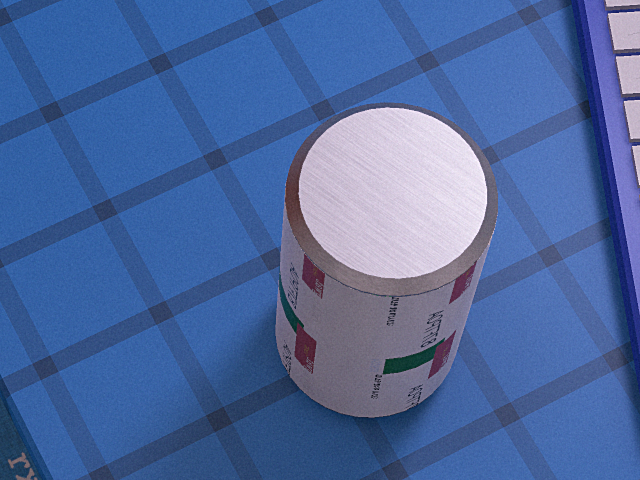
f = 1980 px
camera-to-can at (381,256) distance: 60cm
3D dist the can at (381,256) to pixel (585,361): 15cm
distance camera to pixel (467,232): 60cm
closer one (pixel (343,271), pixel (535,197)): Pixel (343,271)
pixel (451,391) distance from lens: 71cm
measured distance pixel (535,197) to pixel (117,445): 18cm
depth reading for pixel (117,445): 70cm
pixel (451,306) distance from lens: 62cm
